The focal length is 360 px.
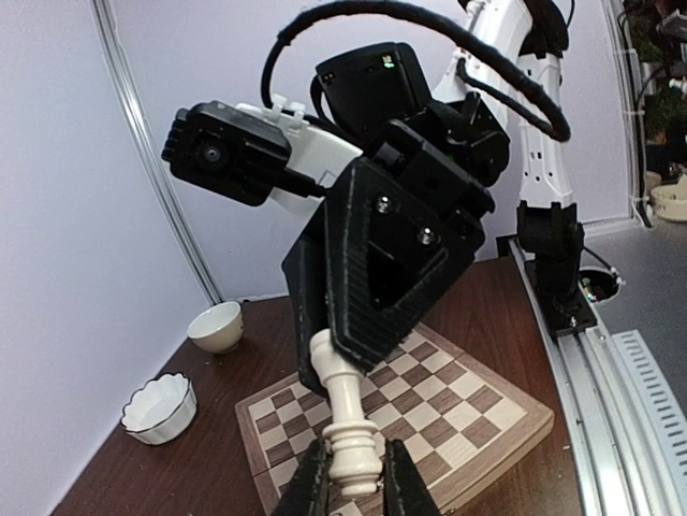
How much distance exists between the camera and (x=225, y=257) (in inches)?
34.04

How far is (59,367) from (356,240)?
25.68 inches

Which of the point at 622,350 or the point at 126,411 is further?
the point at 126,411

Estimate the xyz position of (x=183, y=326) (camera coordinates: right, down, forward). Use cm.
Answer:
(-40.9, 13.7, 79.1)

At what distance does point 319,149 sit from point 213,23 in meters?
0.682

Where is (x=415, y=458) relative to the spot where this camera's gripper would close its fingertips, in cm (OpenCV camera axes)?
(5.8, 12.9, 21.8)

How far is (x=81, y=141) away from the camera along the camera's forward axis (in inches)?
23.00

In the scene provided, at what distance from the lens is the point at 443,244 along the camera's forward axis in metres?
0.143

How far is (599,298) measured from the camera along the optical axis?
17.17 inches

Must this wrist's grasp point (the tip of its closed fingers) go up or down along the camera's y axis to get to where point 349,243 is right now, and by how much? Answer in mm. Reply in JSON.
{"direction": "up", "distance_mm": 61}

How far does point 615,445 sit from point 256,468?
1.240 ft

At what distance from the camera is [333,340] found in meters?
0.099

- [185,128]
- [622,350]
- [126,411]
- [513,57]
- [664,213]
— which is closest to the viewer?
[185,128]

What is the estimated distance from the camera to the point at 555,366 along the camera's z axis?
0.374 meters

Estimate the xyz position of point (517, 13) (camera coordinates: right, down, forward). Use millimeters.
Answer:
(169, -264, 283)

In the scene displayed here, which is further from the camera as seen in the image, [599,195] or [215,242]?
[215,242]

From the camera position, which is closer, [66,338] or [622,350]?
[622,350]

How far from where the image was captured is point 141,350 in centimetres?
65.7

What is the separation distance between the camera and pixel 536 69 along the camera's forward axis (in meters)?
0.342

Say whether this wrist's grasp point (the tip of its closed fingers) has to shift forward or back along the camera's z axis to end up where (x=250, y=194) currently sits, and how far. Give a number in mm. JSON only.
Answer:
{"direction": "forward", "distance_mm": 63}

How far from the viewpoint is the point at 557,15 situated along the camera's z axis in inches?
11.79

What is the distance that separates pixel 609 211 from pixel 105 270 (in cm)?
103.2

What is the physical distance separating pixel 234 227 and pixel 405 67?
69.0cm

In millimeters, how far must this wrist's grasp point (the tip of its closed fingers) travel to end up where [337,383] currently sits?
22

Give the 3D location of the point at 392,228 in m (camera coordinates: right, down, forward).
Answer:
(0.015, -0.016, 0.140)

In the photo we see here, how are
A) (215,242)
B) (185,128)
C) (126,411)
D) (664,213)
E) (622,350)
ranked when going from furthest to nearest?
(215,242), (664,213), (126,411), (622,350), (185,128)

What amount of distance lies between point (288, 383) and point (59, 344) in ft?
1.419
